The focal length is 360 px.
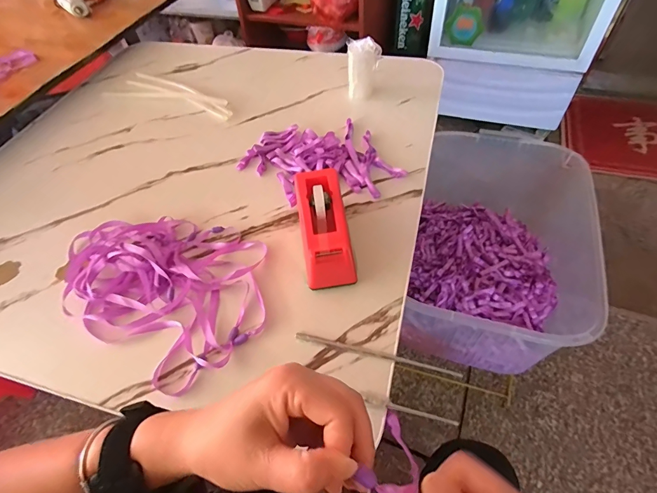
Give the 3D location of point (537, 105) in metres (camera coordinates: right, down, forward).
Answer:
(0.911, -0.614, 1.563)

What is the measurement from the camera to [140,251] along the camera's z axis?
46.9cm

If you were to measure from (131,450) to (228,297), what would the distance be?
242mm

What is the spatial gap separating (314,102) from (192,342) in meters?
0.514

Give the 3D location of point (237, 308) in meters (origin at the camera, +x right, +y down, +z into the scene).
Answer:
(-0.112, 0.076, 0.440)

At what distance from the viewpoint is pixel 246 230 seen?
0.520m

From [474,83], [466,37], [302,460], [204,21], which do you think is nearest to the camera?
[302,460]

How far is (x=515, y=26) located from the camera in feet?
5.057

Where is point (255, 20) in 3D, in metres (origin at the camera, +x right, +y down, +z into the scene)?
(-0.359, -1.117, 1.767)

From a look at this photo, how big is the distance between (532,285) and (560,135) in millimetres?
1308

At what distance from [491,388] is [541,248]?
46.0 centimetres

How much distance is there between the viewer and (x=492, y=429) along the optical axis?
3.218 ft

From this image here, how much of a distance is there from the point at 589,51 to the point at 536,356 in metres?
1.320

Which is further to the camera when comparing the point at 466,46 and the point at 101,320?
the point at 466,46

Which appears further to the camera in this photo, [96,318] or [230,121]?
[230,121]

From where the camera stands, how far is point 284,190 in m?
0.558

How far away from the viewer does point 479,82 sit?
1.594 meters

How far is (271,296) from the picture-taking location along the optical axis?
447mm

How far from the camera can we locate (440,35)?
58.34 inches

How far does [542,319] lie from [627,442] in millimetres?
582

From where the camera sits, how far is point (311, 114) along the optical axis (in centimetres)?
70.3

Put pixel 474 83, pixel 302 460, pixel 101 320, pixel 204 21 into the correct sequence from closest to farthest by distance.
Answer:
pixel 302 460
pixel 101 320
pixel 474 83
pixel 204 21

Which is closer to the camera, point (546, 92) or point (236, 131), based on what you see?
point (236, 131)
